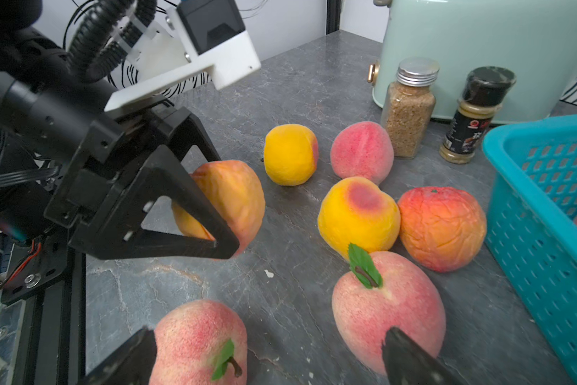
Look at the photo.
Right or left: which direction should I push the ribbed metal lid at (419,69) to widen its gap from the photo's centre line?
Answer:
right
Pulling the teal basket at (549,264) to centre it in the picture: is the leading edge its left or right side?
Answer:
left
